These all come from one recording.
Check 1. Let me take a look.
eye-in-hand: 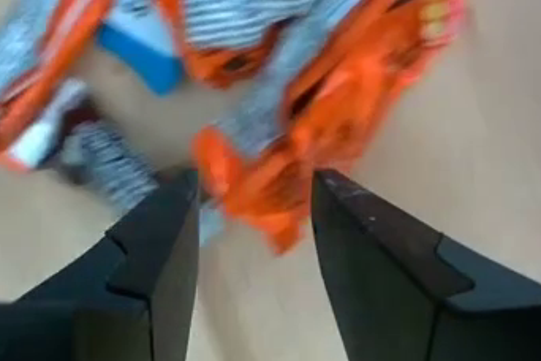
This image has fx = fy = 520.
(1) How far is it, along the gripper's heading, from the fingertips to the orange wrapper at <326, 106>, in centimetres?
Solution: 1.8 cm
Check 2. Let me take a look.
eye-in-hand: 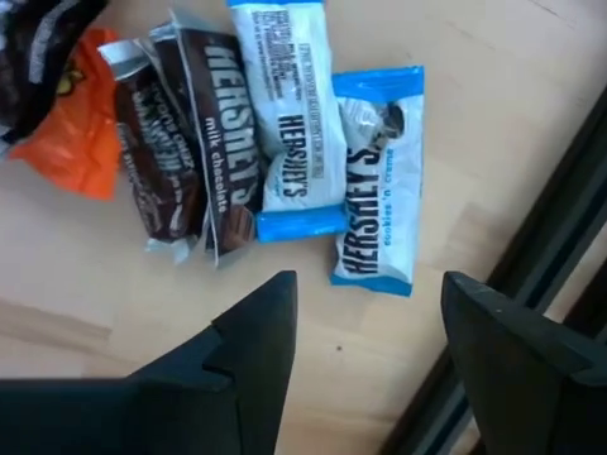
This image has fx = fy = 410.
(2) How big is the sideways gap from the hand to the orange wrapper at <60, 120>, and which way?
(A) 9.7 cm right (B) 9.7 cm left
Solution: B
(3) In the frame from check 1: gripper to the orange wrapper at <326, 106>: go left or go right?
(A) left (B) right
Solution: B
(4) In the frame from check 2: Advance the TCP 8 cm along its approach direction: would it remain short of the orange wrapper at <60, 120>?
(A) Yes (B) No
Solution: B
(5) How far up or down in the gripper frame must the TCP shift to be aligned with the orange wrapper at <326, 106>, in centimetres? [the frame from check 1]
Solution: 1.4 cm up
